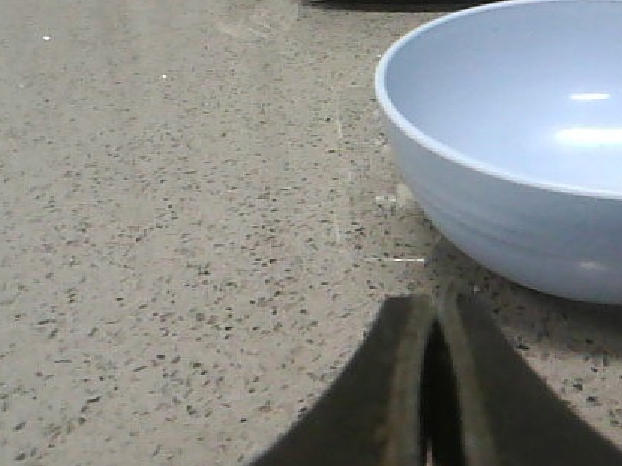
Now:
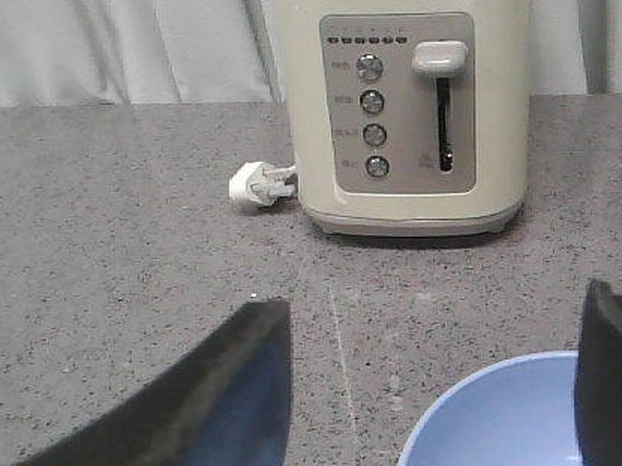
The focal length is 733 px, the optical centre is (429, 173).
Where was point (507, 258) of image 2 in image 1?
hidden
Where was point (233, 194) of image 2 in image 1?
out of view
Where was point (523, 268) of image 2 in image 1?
hidden
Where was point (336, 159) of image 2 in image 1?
out of view
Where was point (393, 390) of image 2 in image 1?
hidden
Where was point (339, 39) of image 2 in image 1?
out of view
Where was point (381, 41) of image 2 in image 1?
out of view
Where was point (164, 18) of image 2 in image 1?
out of view
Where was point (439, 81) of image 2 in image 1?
out of view
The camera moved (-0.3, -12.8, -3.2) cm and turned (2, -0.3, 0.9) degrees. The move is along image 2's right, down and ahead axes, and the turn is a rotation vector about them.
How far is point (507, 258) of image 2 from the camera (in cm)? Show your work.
Match in image 1: hidden, so can't triangulate
Depth ≈ 45.5 cm
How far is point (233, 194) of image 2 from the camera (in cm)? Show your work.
Match in image 1: out of view, so can't triangulate
Depth ≈ 49.6 cm
